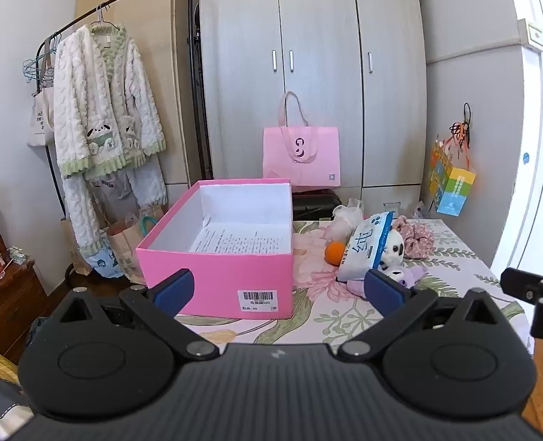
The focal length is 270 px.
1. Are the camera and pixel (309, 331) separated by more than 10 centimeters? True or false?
True.
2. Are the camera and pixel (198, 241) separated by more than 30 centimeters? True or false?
True.
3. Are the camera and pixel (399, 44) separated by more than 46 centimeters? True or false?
True.
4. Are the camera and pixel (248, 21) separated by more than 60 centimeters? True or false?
True.
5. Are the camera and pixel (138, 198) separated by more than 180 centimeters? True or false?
False.
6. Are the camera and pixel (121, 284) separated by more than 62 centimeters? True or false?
True.
